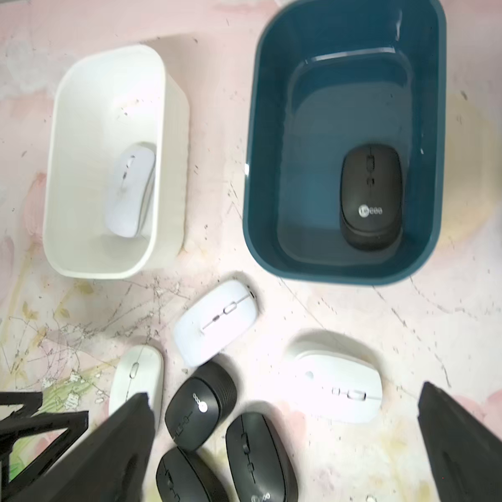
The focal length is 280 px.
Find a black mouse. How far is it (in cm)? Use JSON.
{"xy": [372, 168], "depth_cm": 26.6}
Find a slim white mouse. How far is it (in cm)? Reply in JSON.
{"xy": [130, 183], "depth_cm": 34.8}
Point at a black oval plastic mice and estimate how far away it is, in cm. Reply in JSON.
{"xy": [188, 482], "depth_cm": 30.0}
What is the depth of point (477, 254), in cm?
26.1
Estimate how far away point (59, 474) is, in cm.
6.2
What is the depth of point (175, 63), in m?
0.379
